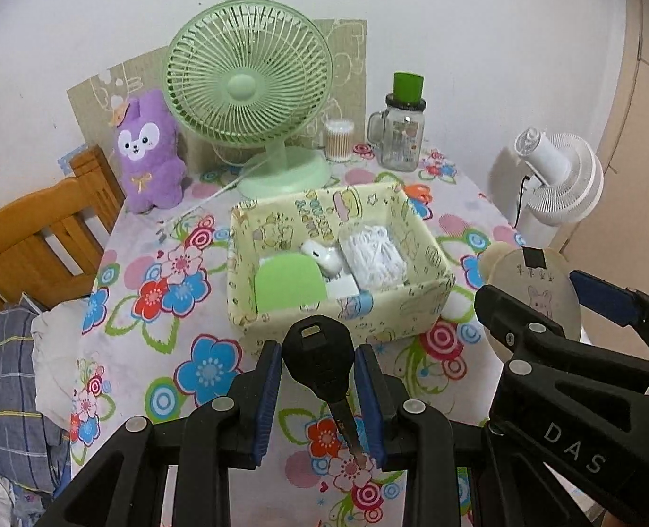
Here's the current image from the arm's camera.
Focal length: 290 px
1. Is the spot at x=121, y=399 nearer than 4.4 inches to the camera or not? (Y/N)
N
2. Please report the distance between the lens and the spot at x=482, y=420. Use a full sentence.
The range from the camera to the spot at x=482, y=420 is 9.3 inches.
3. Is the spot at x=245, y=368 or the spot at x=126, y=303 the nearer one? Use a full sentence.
For the spot at x=245, y=368 versus the spot at x=126, y=303, closer to the camera is the spot at x=245, y=368.
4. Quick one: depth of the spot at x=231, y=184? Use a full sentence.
Along the camera's viewing axis, the spot at x=231, y=184 is 19.6 inches out.
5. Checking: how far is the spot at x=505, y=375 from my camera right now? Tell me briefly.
The depth of the spot at x=505, y=375 is 2.5 inches.
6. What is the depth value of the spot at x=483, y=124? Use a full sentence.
The distance between the lens and the spot at x=483, y=124 is 25.3 inches.
